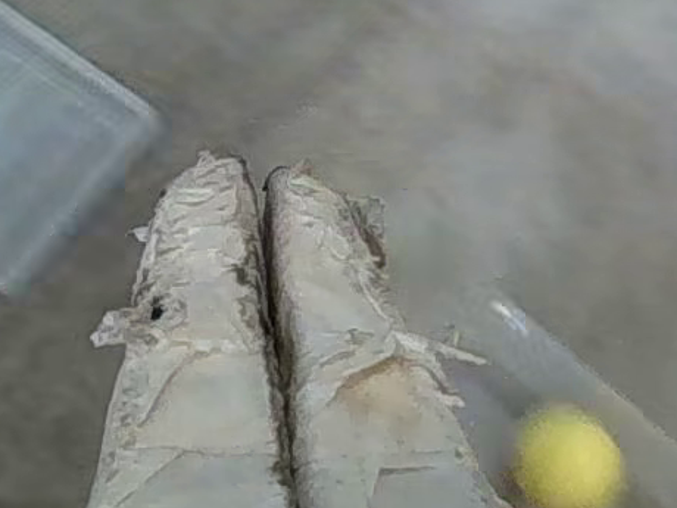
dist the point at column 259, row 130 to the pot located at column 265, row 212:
no pot in this image
the point at column 629, row 173 depth from viewpoint:
74 cm
the point at column 190, row 71 depth from viewpoint:
74 cm
